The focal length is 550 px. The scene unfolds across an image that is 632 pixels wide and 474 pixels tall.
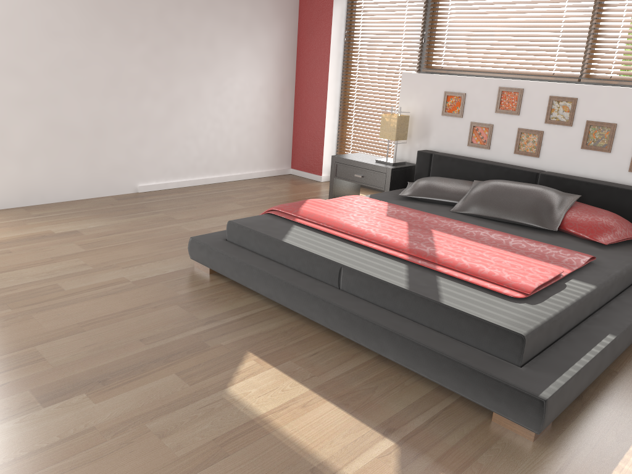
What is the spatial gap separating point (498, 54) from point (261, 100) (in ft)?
7.94

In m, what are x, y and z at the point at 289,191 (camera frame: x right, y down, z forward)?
(-0.26, -0.46, 5.46)

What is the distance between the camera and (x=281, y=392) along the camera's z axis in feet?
6.96

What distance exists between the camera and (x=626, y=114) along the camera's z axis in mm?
3698

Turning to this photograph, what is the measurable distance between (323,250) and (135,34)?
2.99m

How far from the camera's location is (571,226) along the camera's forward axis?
3.35 m

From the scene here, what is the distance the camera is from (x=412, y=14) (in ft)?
16.5

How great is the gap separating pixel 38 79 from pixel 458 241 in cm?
338

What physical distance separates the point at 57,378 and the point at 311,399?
988mm

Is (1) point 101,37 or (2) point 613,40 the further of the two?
(1) point 101,37

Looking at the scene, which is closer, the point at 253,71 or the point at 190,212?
the point at 190,212

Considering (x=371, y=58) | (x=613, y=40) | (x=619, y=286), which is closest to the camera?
(x=619, y=286)

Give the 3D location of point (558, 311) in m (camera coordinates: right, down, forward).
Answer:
(1.00, 0.31, 2.26)

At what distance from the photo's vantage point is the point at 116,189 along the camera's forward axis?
4866 millimetres

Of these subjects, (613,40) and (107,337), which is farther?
(613,40)

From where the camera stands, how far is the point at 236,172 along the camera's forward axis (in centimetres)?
576

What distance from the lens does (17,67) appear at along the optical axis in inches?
160

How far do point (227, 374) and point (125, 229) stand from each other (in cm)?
209

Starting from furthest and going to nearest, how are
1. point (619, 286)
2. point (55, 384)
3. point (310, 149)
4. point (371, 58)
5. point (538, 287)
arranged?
point (310, 149) > point (371, 58) > point (619, 286) > point (538, 287) > point (55, 384)

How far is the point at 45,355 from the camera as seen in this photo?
2.27 metres

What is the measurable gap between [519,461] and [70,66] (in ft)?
13.7

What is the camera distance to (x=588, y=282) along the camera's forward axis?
8.53 ft

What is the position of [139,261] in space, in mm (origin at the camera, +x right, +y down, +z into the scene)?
(-1082, 153, 3349)
